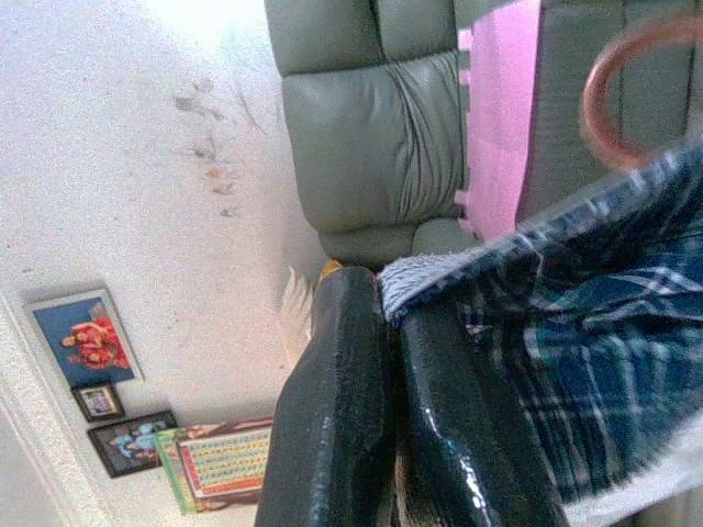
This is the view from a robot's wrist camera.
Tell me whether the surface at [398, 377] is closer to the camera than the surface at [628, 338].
Yes

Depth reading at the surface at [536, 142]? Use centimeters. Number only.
82.7

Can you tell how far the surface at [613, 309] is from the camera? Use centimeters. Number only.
9.9

